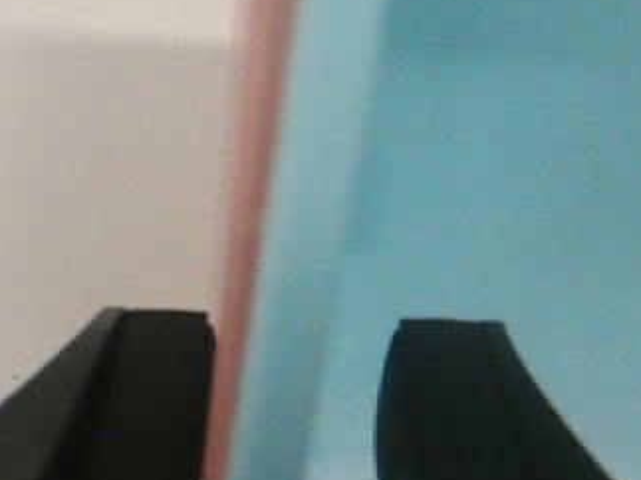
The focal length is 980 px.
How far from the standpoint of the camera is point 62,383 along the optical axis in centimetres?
9.9

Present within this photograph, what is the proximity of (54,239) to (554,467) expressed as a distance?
20.6 centimetres

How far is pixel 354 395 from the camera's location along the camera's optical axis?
0.730ft

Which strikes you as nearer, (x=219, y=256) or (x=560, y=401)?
(x=560, y=401)

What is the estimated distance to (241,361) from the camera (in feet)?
0.31

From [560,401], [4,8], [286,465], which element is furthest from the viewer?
[4,8]

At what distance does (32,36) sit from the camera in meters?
0.27

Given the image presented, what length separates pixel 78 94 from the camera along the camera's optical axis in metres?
0.27

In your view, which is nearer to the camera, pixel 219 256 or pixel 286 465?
pixel 286 465

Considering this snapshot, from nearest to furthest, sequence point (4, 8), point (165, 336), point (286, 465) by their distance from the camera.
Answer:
point (286, 465), point (165, 336), point (4, 8)

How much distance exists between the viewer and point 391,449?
108 millimetres

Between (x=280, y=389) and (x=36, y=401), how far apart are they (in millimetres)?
24

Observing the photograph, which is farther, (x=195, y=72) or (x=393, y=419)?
(x=195, y=72)

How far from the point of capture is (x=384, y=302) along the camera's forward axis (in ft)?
0.72

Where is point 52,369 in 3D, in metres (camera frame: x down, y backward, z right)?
(0.014, -0.103, -0.028)

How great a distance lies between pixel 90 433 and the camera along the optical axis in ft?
0.31

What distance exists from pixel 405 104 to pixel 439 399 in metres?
0.12

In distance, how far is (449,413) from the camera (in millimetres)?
100

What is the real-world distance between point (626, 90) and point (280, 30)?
79 mm

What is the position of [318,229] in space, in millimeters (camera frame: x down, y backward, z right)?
(-1, -102, 0)

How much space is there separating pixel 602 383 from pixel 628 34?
0.249 ft

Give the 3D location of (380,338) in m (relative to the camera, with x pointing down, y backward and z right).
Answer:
(0.022, -0.220, 0.013)

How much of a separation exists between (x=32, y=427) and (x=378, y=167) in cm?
13.7
